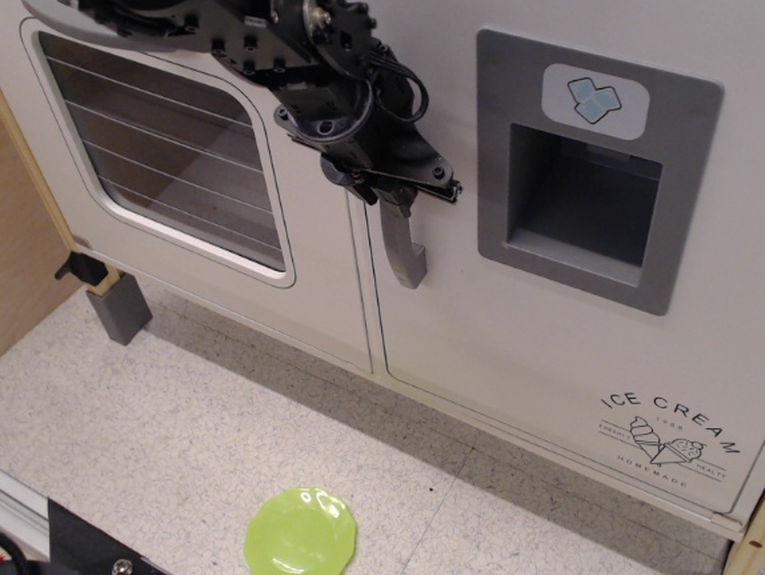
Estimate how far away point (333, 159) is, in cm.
42.0
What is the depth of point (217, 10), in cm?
25.0
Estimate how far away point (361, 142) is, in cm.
37.4
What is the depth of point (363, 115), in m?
0.355
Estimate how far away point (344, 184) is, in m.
0.443
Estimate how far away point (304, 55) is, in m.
0.298
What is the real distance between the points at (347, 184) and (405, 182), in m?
0.043
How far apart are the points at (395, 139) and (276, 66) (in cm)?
10.8
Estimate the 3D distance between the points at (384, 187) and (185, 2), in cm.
19.1
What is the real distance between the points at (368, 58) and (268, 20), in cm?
8.2
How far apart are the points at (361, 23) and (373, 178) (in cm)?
13.4
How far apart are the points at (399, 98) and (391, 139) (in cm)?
2.1
